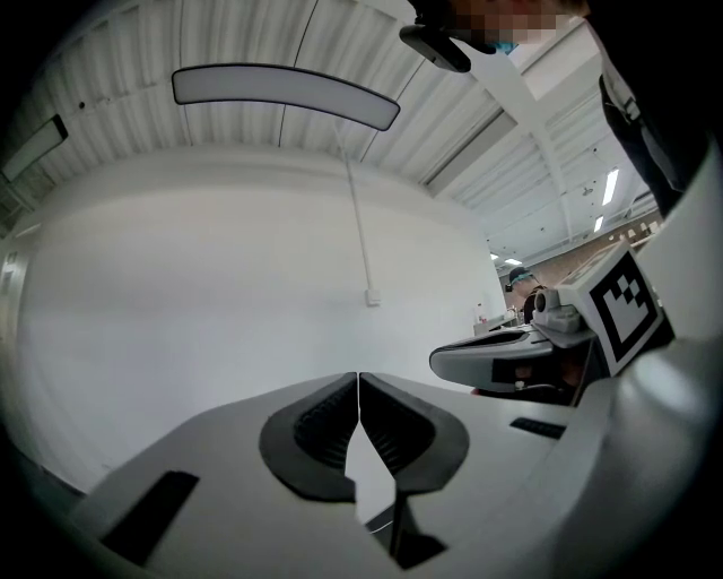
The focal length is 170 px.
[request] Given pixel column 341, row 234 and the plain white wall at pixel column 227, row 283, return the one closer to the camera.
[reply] the plain white wall at pixel column 227, row 283
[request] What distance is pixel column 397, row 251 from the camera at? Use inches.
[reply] approx. 49.1 in
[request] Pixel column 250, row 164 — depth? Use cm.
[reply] approx. 98.3 cm
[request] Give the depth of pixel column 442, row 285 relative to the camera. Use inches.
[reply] approx. 52.9 in
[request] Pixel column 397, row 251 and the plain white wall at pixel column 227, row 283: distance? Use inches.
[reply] approx. 43.3 in
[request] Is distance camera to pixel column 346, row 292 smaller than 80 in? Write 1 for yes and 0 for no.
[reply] 1
